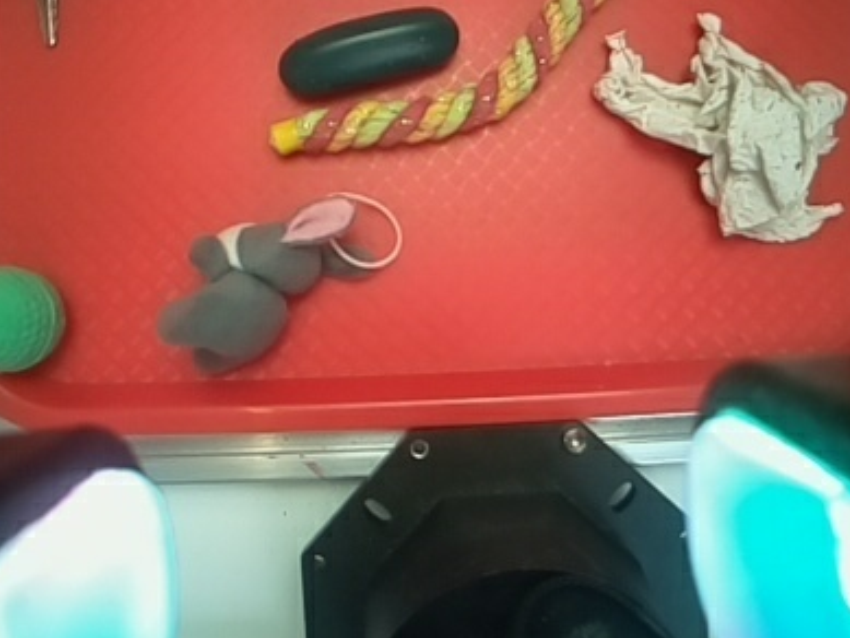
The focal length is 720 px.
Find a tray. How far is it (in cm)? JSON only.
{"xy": [431, 370], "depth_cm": 28.9}
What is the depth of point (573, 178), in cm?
29.4
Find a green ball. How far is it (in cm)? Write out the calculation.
Location: (5, 315)
Edges: (7, 267), (7, 372)
Span in the image = 372 - 267 = 105 px
Actual span: about 3.9 cm
Distance from the camera = focal length * actual span / span in the image = 720 * 3.9 / 105 = 26.7 cm
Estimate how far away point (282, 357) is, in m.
0.289
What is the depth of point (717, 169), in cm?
28.0
